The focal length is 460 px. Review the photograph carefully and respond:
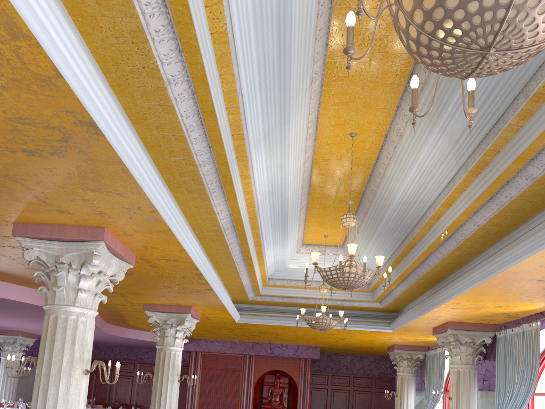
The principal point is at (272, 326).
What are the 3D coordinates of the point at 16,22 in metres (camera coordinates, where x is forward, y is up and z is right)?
(2.20, 1.47, -1.23)

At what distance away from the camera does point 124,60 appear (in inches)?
126

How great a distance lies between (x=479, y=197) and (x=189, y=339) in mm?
12691

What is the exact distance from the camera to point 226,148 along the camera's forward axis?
4562 millimetres

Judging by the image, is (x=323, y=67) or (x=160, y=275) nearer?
(x=323, y=67)

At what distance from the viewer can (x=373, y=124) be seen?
18.8 feet

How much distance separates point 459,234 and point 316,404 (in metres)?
12.9

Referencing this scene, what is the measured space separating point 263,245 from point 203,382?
358 inches

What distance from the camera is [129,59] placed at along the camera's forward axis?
10.5ft

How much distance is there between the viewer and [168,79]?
134 inches

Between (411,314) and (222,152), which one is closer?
(222,152)

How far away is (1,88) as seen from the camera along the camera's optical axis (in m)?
2.72

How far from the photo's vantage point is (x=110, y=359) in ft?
61.6

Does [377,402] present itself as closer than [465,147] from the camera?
No

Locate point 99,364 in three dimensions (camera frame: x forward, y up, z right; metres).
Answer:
(5.29, -0.43, -2.01)

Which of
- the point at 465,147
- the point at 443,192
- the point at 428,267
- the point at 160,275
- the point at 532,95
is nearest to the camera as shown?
the point at 532,95

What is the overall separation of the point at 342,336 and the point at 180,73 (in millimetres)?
10355

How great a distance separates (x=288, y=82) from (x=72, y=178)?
2168 millimetres

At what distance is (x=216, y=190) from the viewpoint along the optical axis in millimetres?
5355

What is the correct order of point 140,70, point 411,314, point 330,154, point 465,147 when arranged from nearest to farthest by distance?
point 140,70
point 465,147
point 330,154
point 411,314

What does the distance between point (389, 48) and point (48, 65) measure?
3.33m

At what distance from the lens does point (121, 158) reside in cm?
348

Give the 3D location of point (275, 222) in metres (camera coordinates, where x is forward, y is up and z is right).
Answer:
(7.88, 1.80, 0.06)
